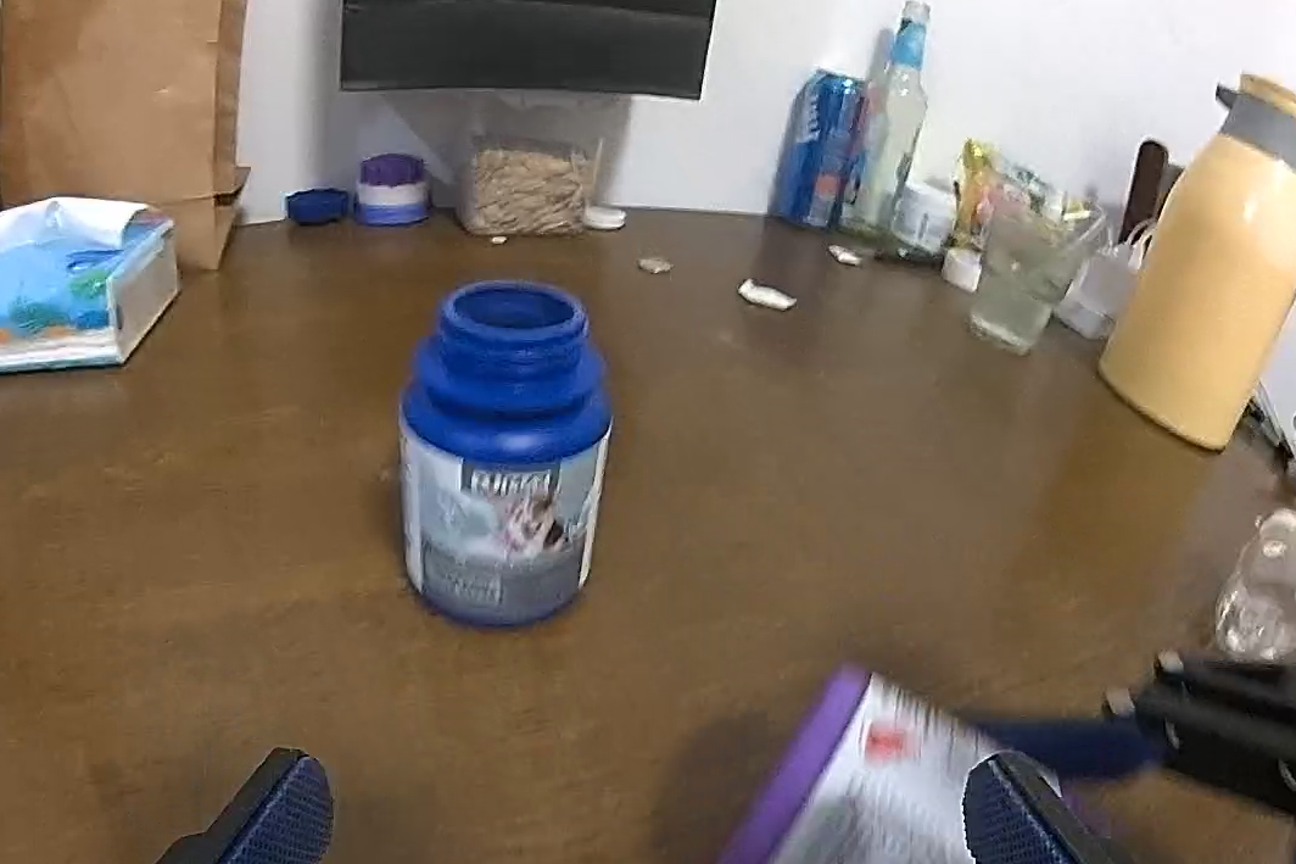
the tissue box camera range (cm) = 28.7
the blue bottle est. width (cm) = 6.0
the blue bottle long side (cm) = 10.7
closer to camera (the paper bag vs the blue bottle) = blue bottle
point-to-point distance the yellow thermos @ column 1212, row 276–the brown table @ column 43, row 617 (cm) = 71.9
